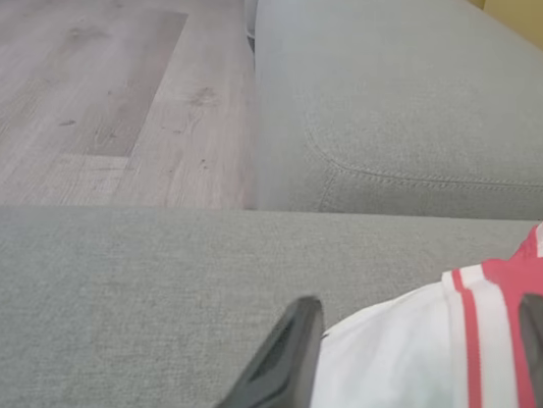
From the spot at pixel <147, 5>, how far is the spot at pixel <140, 116> in feet? Digits only.
=> 3.5
Next: the spot at pixel <324, 182> or the spot at pixel <120, 139>, which is closer to the camera?
=> spot at pixel <324, 182>
camera to the spot at pixel <140, 116> distance pls
Measure in feet. Digits only.
=> 4.4
Distance from the spot at pixel <58, 221> to the spot at pixel <113, 129> in feet? Digits only.
=> 3.3
does the spot at pixel <174, 130> sit closer to the lens than the spot at pixel <58, 221> does
Answer yes or no.
=> no
Between the spot at pixel <147, 5> and the spot at pixel <113, 129>, which is further from where the shot was taken?
=> spot at pixel <147, 5>
How far from the spot at pixel <174, 130> is the spot at pixel <324, 182> in feet? Digits only.
=> 2.8
